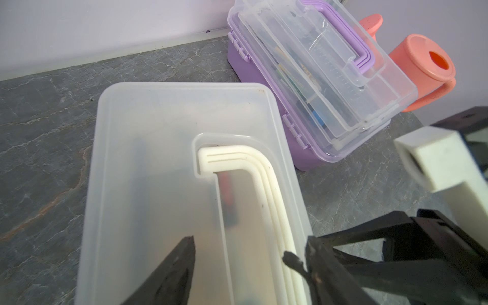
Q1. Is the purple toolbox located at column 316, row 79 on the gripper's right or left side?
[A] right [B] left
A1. A

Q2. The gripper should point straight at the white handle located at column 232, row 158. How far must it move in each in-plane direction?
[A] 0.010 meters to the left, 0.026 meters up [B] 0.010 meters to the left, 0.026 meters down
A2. A

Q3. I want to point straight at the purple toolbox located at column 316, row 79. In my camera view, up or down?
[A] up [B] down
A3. A

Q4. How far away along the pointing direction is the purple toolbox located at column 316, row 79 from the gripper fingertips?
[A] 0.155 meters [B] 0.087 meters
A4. A

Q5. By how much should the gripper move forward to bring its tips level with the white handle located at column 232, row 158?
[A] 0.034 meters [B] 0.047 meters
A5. B

